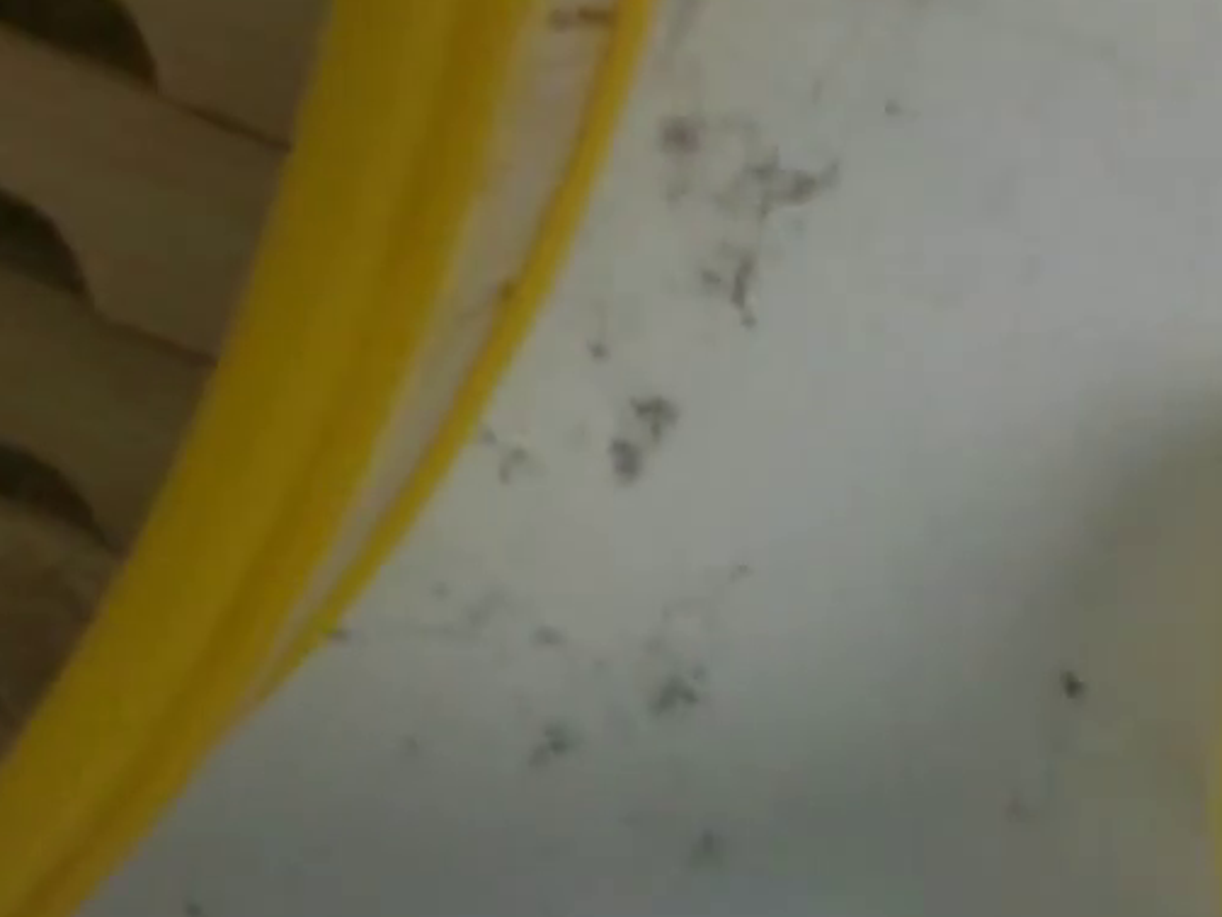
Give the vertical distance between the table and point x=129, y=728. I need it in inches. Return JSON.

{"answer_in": 2.5}

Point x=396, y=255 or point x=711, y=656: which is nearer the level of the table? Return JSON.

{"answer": "point x=711, y=656"}

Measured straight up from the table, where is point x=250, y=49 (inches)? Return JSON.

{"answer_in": 1.0}

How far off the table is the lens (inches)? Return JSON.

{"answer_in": 6.3}

